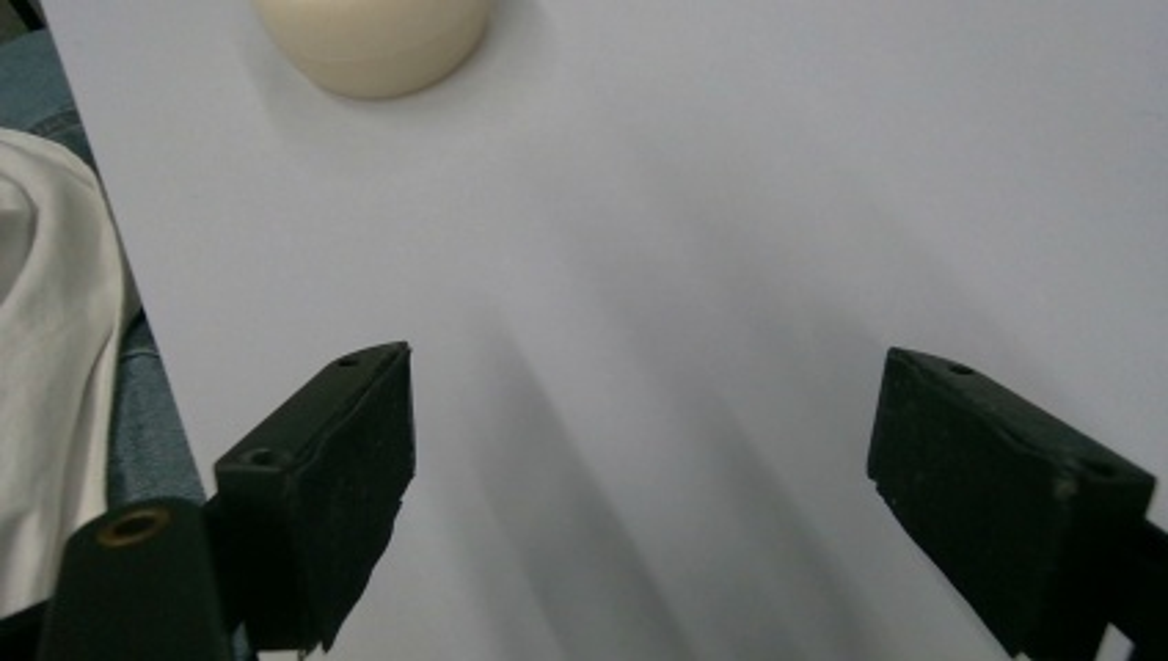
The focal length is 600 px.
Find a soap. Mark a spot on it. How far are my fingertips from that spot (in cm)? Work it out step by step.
Where the fingertips would meet: pixel (630, 365), depth ≈ 11.2 cm
Soap: pixel (373, 42), depth ≈ 15.2 cm
Forward = object depth - fingertip depth = 15.2 - 11.2 = 4.0 cm
Right of the fingertips ≈ -6.2 cm
Down from the fingertips ≈ -8.0 cm
Total distance = sqrt(forward^2 + right^2 + down^2) = sqrt(4.0^2 + (-6.2)^2 + (-8.0)^2) = 10.9 cm
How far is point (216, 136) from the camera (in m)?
0.17
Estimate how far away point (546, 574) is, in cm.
12.5
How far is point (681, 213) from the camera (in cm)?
15.1
